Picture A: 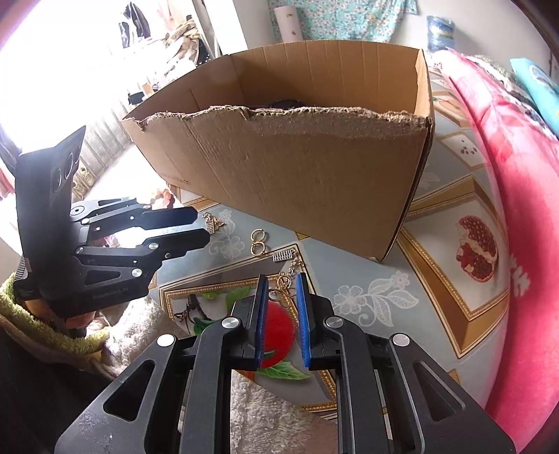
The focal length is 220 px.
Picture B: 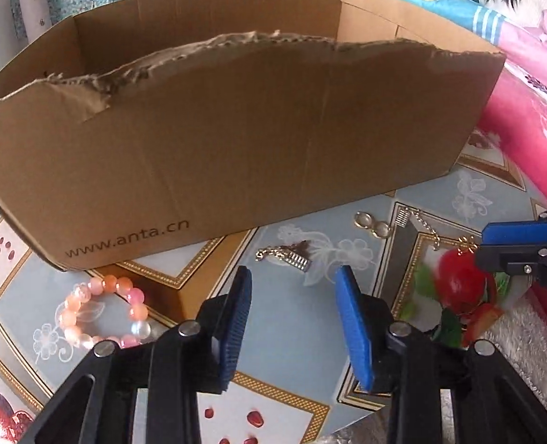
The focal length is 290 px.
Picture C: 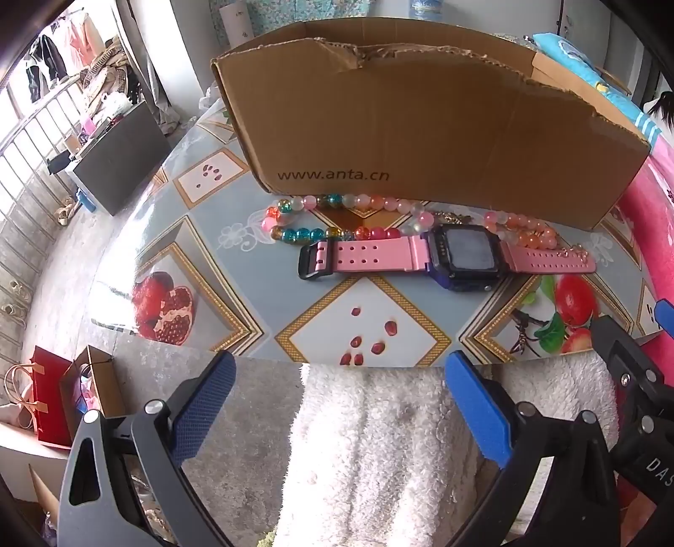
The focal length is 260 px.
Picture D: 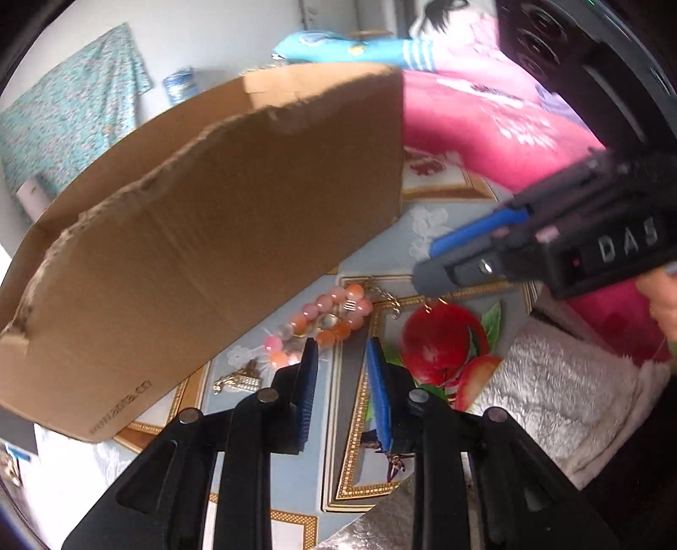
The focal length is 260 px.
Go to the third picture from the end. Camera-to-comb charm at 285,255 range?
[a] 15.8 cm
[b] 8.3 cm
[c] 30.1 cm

[a] 15.8 cm

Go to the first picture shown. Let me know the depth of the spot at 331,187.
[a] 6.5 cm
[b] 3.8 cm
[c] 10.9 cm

[c] 10.9 cm

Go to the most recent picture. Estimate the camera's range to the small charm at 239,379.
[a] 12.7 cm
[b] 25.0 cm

[a] 12.7 cm

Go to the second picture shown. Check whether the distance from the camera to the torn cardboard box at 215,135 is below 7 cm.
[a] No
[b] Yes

[a] No

